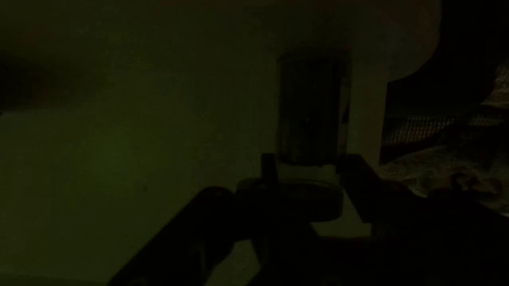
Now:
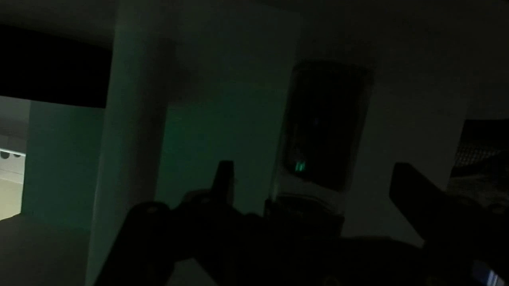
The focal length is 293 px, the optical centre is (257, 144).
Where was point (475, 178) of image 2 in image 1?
[434, 150]
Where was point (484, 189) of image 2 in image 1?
[444, 160]
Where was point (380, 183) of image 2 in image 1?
hidden
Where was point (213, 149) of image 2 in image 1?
[112, 154]
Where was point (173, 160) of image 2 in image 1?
[68, 173]
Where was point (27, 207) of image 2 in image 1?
out of view
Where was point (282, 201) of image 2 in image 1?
moved
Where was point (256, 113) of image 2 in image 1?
[156, 105]
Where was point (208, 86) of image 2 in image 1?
[95, 80]
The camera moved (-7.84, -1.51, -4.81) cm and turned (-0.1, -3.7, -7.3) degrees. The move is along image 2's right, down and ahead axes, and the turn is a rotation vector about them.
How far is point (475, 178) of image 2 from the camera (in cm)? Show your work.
In image 1: (434, 150)
Lens distortion: small
Without the rotation = (434, 150) rotated by (0.1, 3.7, 7.3) degrees = (459, 174)
Shift in x = 459 - 475 = -16 px
Pixels from centre = 459 - 257 = 202 px
Depth = (focal length * move right - pixels from centre * move ahead) / shift = (293 * (-7.84) - 202 * (-4.81)) / (-16) = (-2297.12 - (-971.62)) / (-16) = -1325.5 / (-16) = 82.8 cm
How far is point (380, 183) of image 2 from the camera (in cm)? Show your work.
In image 1: hidden, so can't triangulate
Depth by eye ≈ 35.0 cm
